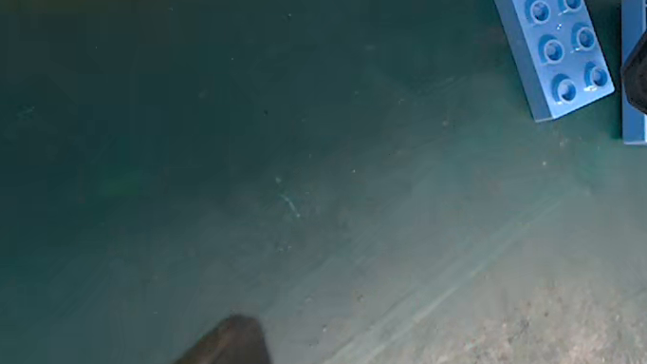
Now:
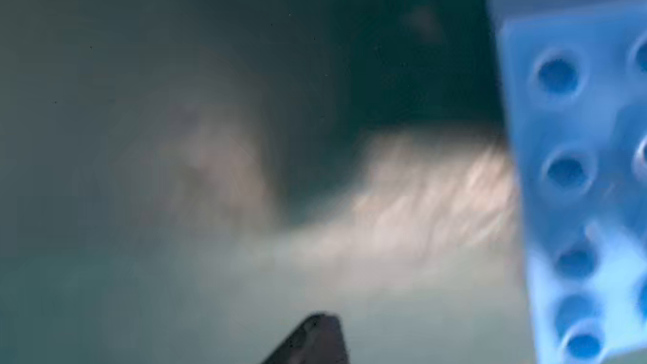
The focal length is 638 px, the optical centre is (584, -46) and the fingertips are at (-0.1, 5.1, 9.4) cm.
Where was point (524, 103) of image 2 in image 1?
out of view
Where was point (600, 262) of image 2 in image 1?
[562, 51]
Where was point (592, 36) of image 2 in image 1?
out of view
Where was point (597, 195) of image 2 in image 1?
[553, 21]
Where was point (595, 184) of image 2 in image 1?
[551, 17]
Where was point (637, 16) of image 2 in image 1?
out of view
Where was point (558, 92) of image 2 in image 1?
out of view
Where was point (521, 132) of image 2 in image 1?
out of view
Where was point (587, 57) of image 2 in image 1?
out of view
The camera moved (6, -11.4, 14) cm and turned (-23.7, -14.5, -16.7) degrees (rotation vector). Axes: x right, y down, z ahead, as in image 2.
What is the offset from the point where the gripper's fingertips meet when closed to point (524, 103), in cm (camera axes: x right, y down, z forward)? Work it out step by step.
In image 1: out of view, so can't triangulate
Depth ≈ 10.4 cm
Right of the camera ≈ -1.0 cm
Down from the camera ≈ 2.2 cm
Offset = (right, down, depth) − fingertips = (-1.0, 2.2, 10.4) − (-0.1, 5.1, 9.4) = (-0.9, -2.9, 1.0) cm
Would the fingertips close on that exact spot? no
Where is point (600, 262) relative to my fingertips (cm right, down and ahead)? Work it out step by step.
In image 1: (562, 51)
Lens distortion: small
Corrected for the turn = (562, 51) rotated by (23.7, 14.5, 16.7) degrees = (739, -202)
Parallax in y = -202 − 262 = -464 px
Pixels from centre = -202 − (-46) = -156 px
Depth = (focal length × move down − pixels from centre × move ahead) / parallax = (638 × (-11.4) − (-156) × 14) / (-464) = (-7273.2 − (-2184)) / (-464) = -5089.2 / (-464) = 11.0 cm
Right of the camera ≈ 0.3 cm
Down from the camera ≈ 4.9 cm
Offset = (right, down, depth) − fingertips = (0.3, 4.9, 11.0) − (-0.1, 5.1, 9.4) = (0.4, -0.2, 1.6) cm
Would the fingertips close on that exact spot? maybe
